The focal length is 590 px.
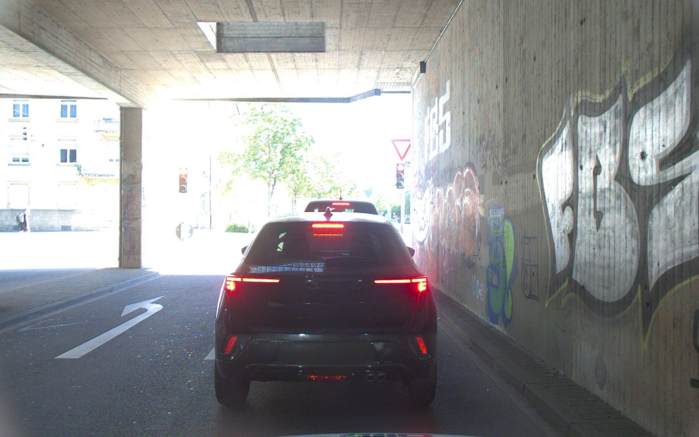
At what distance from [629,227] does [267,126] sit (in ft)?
165

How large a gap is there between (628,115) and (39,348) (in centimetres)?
646

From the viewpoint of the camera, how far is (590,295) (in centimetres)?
508

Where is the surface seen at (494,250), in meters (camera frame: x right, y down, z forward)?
(1.89, 0.45, 7.98)

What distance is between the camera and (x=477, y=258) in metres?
8.92

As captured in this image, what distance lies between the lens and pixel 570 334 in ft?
17.8

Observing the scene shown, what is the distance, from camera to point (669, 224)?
3904 mm

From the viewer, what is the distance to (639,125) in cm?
426

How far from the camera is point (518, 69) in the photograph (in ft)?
22.7

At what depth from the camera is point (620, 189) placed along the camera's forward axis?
4.54 m

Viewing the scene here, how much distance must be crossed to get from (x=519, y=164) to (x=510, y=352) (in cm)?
207

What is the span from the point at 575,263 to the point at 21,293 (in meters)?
9.33

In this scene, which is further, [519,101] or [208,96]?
[208,96]

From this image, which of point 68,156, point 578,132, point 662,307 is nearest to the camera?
point 662,307

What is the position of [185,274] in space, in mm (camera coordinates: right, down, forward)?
(-4369, 1449, 15120)

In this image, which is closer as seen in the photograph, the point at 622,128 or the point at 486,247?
the point at 622,128

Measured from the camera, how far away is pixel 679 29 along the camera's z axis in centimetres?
379

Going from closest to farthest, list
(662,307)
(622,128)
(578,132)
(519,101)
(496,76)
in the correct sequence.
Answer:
(662,307) → (622,128) → (578,132) → (519,101) → (496,76)

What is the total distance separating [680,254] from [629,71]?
1.42 meters

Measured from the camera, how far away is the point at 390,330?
4.26 meters

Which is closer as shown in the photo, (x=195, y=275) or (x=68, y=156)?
(x=195, y=275)

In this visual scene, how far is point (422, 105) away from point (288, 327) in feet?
35.7

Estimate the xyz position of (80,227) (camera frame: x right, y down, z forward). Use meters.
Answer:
(-21.91, 0.92, 46.91)
